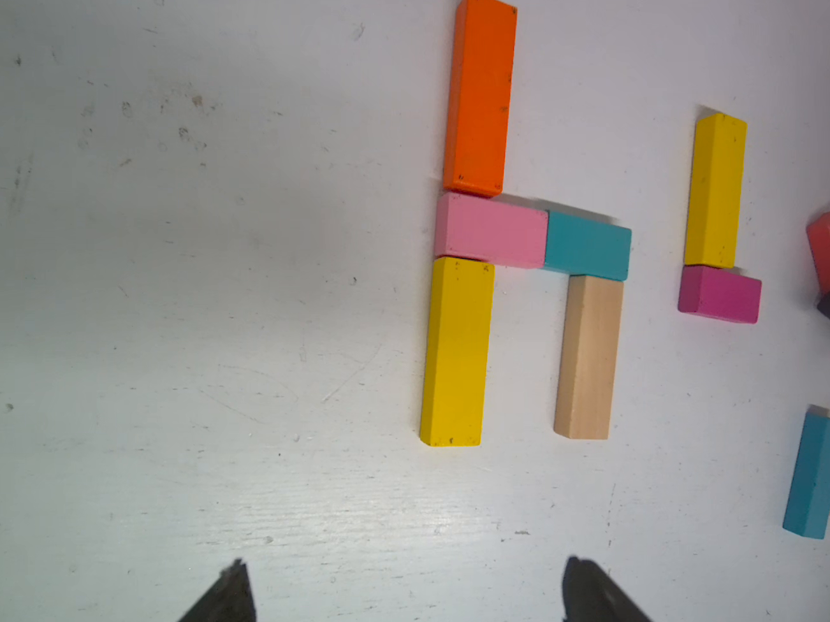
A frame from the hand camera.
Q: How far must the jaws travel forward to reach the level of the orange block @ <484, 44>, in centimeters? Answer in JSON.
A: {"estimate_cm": 18.7}
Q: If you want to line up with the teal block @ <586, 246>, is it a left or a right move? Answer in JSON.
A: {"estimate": "right"}
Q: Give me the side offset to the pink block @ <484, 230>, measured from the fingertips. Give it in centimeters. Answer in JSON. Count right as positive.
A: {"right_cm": 3.4}
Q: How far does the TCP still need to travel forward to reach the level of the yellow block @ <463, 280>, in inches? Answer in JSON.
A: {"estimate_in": 5.5}
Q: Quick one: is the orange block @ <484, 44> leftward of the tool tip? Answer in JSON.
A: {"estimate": false}
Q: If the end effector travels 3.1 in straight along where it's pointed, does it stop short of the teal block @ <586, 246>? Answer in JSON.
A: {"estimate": true}
